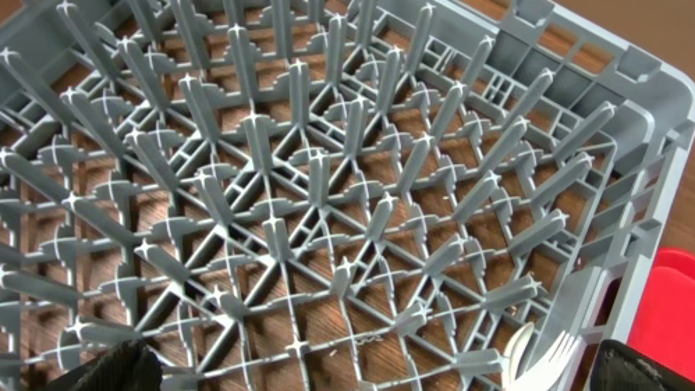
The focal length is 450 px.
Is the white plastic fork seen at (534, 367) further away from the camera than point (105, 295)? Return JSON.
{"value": false}

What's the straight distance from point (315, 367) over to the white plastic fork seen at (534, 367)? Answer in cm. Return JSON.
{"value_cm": 15.5}

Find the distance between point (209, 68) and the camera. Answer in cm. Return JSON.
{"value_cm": 42.7}

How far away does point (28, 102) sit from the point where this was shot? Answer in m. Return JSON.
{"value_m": 0.406}

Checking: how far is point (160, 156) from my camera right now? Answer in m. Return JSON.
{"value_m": 0.330}

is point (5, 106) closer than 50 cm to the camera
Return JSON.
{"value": true}

